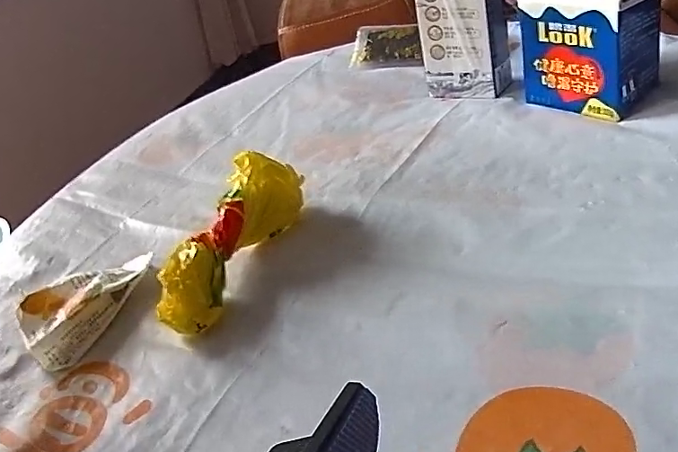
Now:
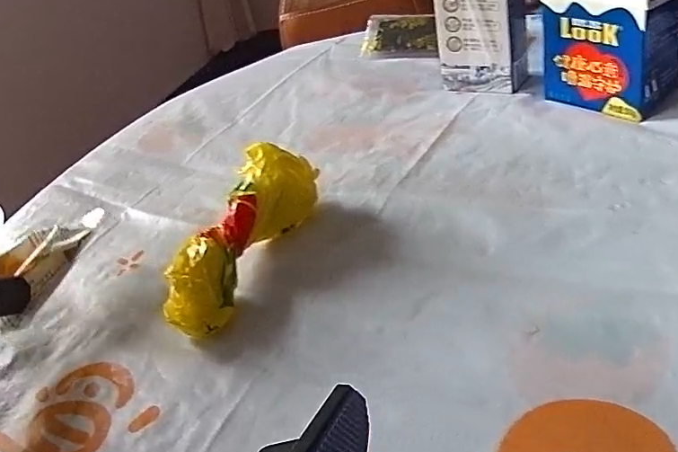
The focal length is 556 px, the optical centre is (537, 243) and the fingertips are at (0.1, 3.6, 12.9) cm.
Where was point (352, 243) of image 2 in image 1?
[335, 245]
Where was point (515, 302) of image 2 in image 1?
[486, 297]
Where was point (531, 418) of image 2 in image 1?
[494, 405]
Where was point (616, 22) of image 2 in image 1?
[590, 25]
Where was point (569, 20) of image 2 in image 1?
[546, 24]
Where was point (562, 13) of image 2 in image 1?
[539, 18]
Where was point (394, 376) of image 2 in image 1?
[369, 370]
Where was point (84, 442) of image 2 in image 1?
[82, 434]
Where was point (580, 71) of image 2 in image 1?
[559, 74]
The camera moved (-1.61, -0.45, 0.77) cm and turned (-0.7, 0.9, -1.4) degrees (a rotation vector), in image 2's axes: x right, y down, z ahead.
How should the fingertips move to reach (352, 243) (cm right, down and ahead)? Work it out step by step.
In image 1: (335, 245)
Lens distortion: too large to triangulate
Depth ≈ 24.4 cm
Right of the camera ≈ -8.5 cm
Down from the camera ≈ 0.0 cm
From the fingertips = (right, down, depth) - fingertips = (-8.5, 0.0, 24.4) - (0.1, 3.6, 12.9) = (-8.6, -3.6, 11.5) cm
If I closed now, would that point be between the fingertips? no
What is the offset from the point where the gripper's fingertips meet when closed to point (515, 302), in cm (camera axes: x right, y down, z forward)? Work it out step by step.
In image 1: (486, 297)
Lens distortion: small
With the camera's turn undone = (486, 297) rotated by (0.7, -0.9, 1.4) degrees = (476, 289)
Disparity in x = 476 - 515 = -39 px
Pixels from centre = 476 - 537 = -61 px
Depth = (focal length * move right - pixels from centre * move ahead) / disparity = (556 * (-1.61) - (-61) * 0.77) / (-39) = (-895.16 - (-46.97)) / (-39) = -848.19 / (-39) = 21.7 cm
Right of the camera = (x - centre x) * depth / focal length = (515 - 537) * 21.7 / 556 = -0.9 cm
Down from the camera = (y - centre y) * depth / focal length = (302 - 243) * 21.7 / 556 = 2.3 cm
From the fingertips = (right, down, depth) - fingertips = (-0.9, 2.3, 21.7) - (0.1, 3.6, 12.9) = (-1.0, -1.3, 8.8) cm
If I closed now, would that point be between the fingertips? no
